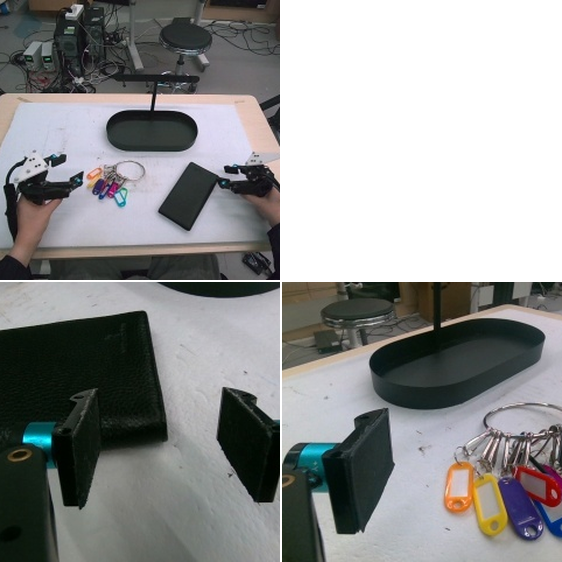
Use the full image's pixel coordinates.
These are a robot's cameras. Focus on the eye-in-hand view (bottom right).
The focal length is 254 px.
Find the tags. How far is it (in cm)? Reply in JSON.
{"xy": [510, 492], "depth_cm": 19.3}
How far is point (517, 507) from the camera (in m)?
0.18
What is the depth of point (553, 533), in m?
0.18
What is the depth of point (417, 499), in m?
0.20
